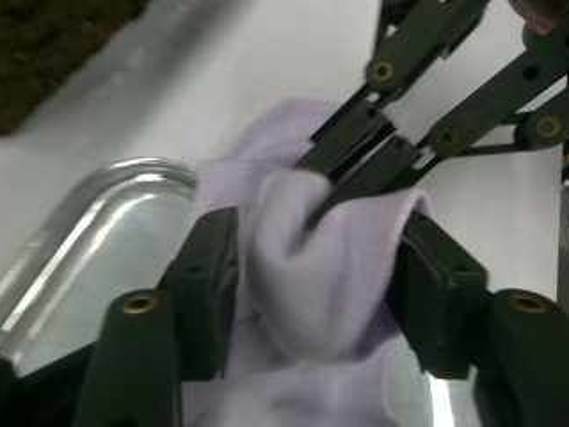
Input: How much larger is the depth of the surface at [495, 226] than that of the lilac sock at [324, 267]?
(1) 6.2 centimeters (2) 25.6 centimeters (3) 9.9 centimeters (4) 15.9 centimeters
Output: (3) 9.9 centimeters
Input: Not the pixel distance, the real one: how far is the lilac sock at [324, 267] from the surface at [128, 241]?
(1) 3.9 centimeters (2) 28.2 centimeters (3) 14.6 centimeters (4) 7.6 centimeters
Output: (4) 7.6 centimeters
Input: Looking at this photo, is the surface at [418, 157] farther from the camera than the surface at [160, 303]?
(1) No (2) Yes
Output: (2) Yes
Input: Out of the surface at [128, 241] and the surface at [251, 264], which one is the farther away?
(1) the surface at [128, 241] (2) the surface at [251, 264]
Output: (1) the surface at [128, 241]
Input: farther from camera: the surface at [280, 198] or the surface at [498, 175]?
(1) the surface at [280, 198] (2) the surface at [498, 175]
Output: (2) the surface at [498, 175]
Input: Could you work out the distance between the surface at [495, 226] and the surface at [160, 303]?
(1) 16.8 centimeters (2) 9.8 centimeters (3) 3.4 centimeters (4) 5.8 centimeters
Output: (1) 16.8 centimeters
